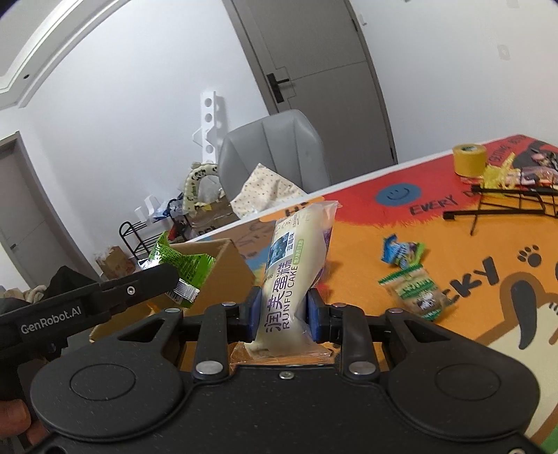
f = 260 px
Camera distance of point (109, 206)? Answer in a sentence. I'd say 210 cm.
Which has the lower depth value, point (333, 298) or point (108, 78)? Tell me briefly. Point (333, 298), it seems.
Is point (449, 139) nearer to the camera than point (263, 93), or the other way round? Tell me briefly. Point (449, 139), it seems.
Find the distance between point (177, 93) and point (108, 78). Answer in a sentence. I'd say 70 cm.
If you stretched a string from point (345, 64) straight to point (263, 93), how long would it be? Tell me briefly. About 66 cm apart.
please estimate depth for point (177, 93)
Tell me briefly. 168 cm or so.
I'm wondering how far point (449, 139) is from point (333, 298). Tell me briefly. 120 cm or so.
